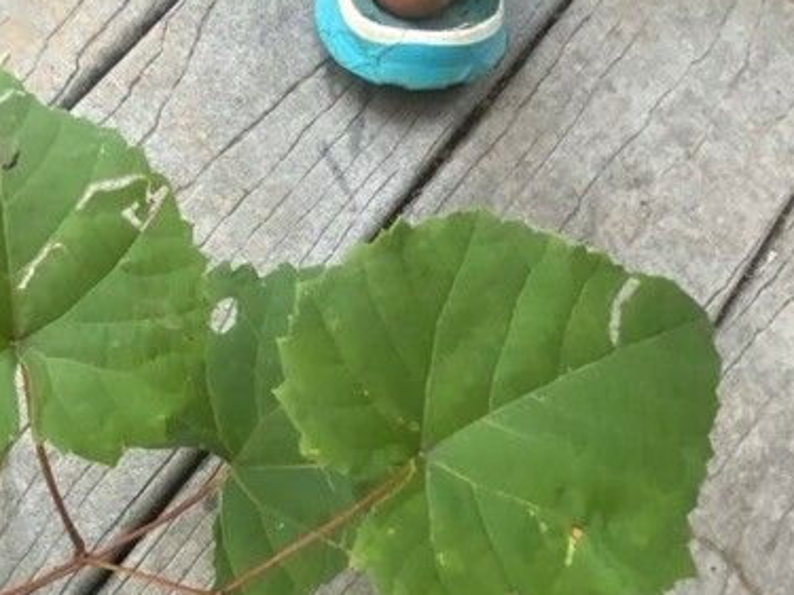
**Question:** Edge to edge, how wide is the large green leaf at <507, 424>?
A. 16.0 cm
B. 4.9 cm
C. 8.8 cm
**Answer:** A.

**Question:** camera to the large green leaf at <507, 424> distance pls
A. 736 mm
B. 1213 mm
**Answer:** A.

